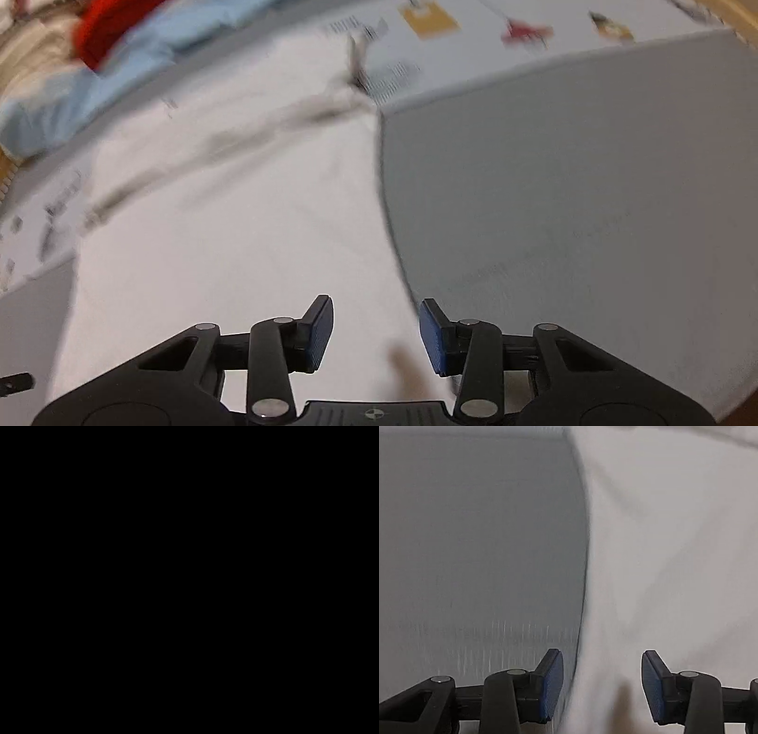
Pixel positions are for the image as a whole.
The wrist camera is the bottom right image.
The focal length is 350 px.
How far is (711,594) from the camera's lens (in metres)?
0.258

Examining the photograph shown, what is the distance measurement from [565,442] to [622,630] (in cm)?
18.5

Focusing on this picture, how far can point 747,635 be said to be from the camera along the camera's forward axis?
24.6cm

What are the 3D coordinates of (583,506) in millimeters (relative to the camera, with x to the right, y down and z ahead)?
(12, -61, 281)

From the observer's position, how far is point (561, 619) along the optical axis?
9.33 inches

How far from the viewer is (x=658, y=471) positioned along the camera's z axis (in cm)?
31.2

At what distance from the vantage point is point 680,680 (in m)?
0.106

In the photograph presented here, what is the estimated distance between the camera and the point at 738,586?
0.264 m

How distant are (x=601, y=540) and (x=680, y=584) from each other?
7.1 centimetres

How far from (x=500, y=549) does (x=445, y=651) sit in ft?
0.278

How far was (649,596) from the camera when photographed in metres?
0.252

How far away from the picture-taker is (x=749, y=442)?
1.199 ft

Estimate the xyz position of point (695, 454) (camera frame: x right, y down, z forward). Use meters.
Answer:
(0.132, -0.133, 0.332)

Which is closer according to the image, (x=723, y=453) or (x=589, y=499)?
(x=589, y=499)

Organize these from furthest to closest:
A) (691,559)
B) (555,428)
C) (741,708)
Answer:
(555,428), (691,559), (741,708)

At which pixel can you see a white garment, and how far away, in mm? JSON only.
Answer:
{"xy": [730, 543], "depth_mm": 283}

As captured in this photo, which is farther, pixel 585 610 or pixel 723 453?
pixel 723 453

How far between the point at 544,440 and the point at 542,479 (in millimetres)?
50
